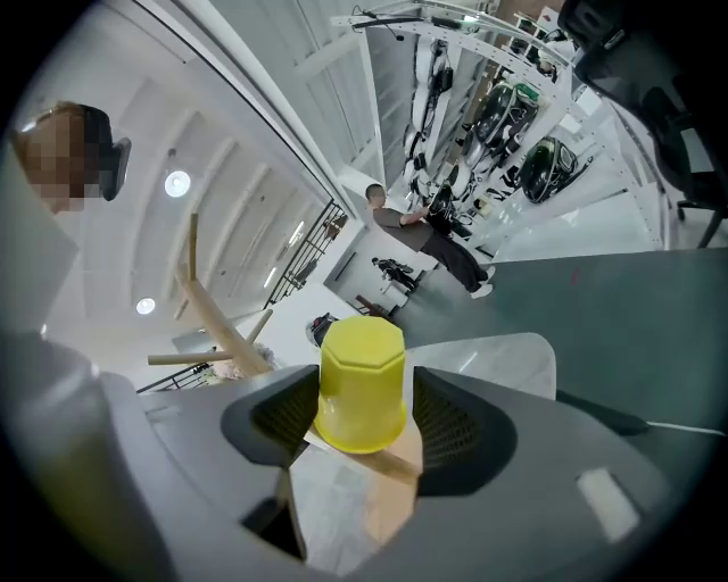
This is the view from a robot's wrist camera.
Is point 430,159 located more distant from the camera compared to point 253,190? No
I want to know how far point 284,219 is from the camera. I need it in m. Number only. 6.85
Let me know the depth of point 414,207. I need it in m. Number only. 1.81
